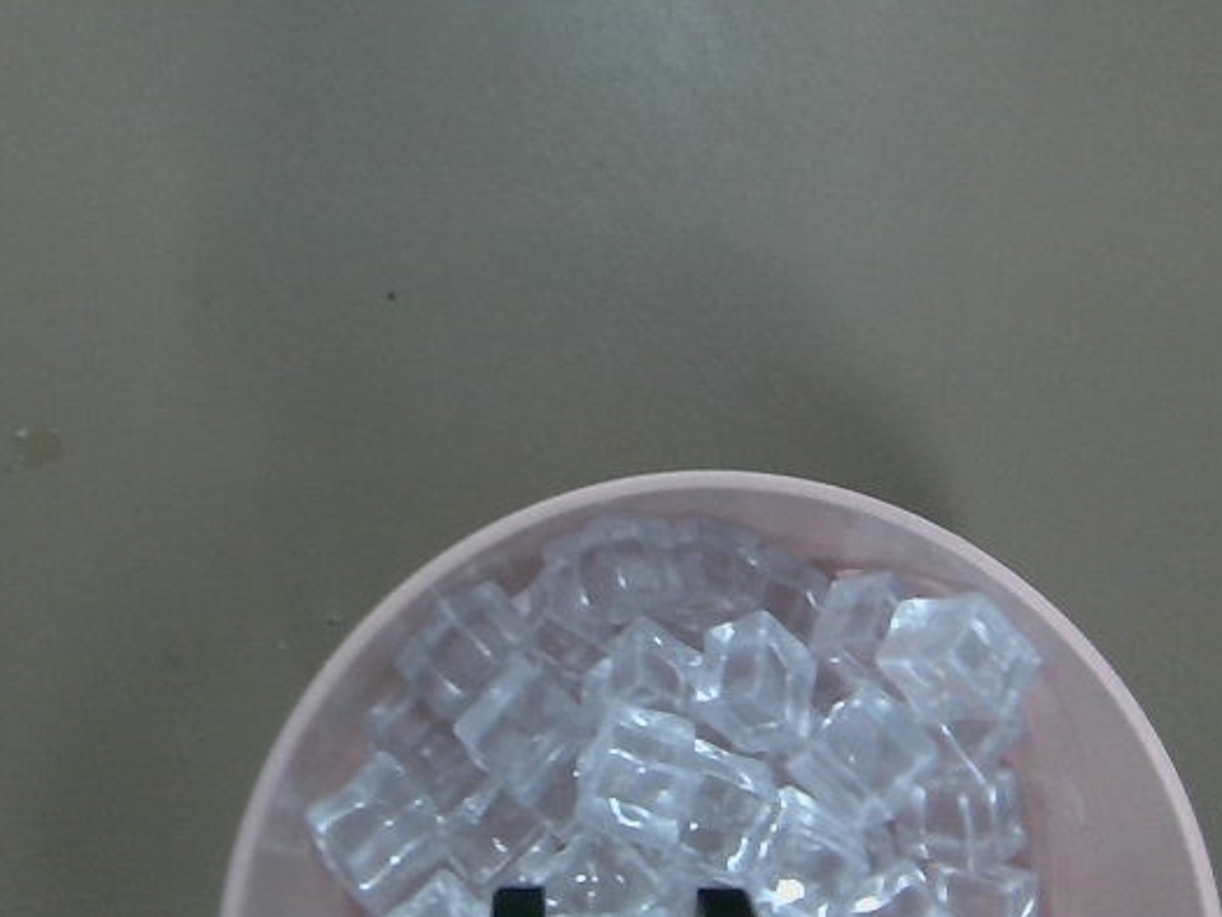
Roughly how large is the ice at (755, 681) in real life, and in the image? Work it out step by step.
True size: about 3.2 cm
Endpoints: (749, 752), (761, 613)
Apparent size = sqrt((761 - 749)^2 + (752 - 613)^2) = 140 px
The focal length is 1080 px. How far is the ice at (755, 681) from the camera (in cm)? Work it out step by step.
Depth = focal length * true size / apparent size = 1080 * 3.2 / 140 = 24.7 cm
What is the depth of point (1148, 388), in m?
0.321
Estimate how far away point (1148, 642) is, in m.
0.315
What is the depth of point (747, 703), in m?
0.255
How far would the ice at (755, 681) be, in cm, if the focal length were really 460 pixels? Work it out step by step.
Depth = focal length * true size / apparent size = 460 * 3.2 / 140 = 10.5 cm
